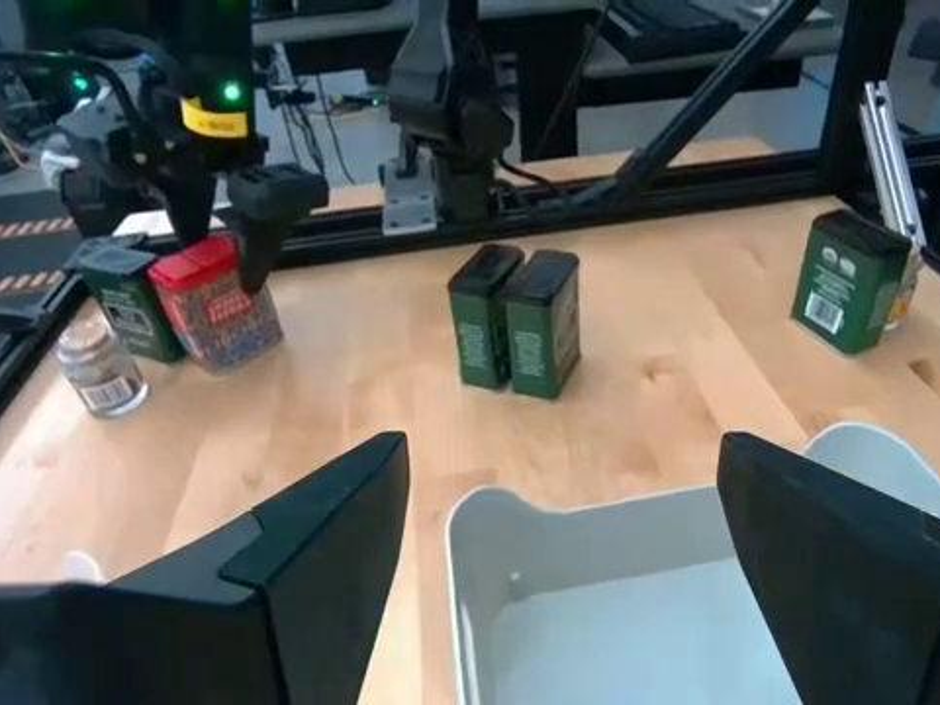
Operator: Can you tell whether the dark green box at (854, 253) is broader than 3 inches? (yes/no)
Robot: no
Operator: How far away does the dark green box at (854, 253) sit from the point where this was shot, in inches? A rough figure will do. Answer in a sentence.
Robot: The dark green box at (854, 253) lies at roughly 16 inches from the camera.
